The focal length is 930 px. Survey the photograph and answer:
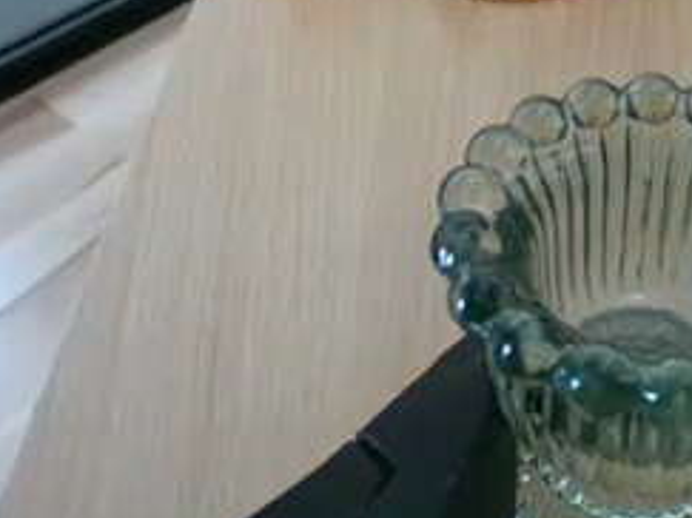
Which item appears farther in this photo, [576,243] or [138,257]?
[138,257]

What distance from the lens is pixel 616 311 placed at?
0.105 metres

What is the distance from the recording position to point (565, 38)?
249 millimetres

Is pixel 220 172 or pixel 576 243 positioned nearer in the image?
pixel 576 243

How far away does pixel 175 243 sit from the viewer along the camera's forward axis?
0.222m

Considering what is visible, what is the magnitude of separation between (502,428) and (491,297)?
1.3 centimetres

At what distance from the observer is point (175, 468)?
0.599 ft

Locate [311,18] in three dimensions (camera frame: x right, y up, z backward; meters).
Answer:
(-0.009, 0.071, -0.275)

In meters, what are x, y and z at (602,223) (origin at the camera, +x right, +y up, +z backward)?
(0.028, 0.004, -0.099)

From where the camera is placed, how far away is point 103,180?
1.556ft

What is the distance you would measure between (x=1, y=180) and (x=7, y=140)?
0.101ft

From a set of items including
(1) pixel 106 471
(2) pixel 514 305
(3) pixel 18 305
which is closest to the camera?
(2) pixel 514 305

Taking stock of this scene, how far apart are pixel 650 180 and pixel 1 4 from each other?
8.219 feet

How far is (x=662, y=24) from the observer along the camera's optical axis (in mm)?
245

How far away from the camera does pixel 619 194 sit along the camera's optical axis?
0.097m

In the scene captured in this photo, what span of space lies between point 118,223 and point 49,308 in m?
0.208

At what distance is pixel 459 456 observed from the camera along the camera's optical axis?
73 millimetres

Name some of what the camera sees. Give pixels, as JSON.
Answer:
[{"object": "pale green ribbed glass holder", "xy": [664, 300]}]
